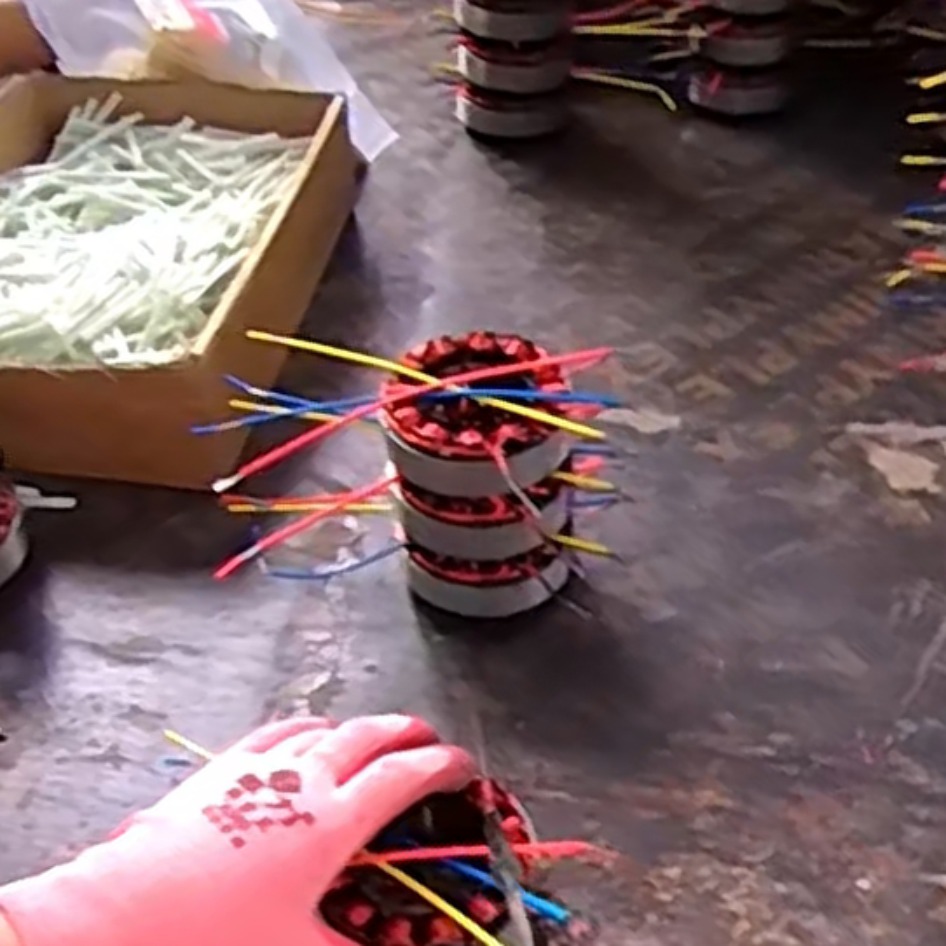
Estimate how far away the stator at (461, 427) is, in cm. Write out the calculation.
Edges: (384, 438), (571, 438)
Real size ≈ 8.8 cm
Size in the image = 571 − 384 = 187 px
Focal length ≈ 1270 px
Depth = focal length × real size ÷ size in the image = 1270 × 8.8 ÷ 187 = 59.8 cm
